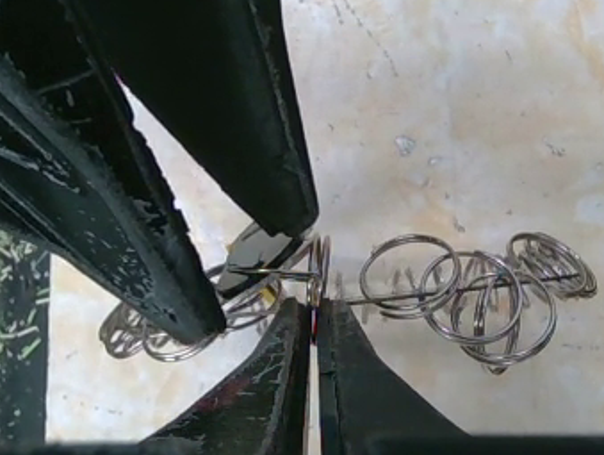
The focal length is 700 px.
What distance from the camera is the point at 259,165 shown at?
12.6 centimetres

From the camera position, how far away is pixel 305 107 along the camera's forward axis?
319 millimetres

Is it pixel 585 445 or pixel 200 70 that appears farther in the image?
pixel 200 70

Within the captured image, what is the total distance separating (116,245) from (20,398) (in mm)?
265

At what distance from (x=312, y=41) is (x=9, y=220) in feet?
0.742

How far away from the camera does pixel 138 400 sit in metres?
0.317

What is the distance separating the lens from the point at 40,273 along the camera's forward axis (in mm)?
344

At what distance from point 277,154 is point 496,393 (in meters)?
0.211

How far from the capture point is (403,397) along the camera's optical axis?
91 mm

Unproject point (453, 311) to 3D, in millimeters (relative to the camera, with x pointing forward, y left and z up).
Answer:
(301, -66, -36)

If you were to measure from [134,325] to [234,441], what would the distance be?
0.252m

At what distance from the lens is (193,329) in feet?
0.395

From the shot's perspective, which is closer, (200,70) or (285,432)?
(285,432)

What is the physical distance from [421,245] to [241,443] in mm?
238

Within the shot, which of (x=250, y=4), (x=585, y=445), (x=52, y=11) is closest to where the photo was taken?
(x=585, y=445)

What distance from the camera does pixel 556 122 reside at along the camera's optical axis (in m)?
0.303

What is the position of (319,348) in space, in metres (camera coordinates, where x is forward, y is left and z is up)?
(0.112, -0.003, -0.019)

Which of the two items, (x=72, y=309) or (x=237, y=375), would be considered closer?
(x=237, y=375)

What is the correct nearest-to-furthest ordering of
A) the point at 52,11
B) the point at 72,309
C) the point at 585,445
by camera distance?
the point at 585,445 < the point at 52,11 < the point at 72,309

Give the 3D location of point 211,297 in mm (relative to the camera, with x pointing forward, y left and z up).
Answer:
(117, 15, -12)

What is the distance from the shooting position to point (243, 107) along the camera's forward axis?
0.118m

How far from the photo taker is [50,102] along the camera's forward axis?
0.084 metres

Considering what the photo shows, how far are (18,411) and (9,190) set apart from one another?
10.13 inches
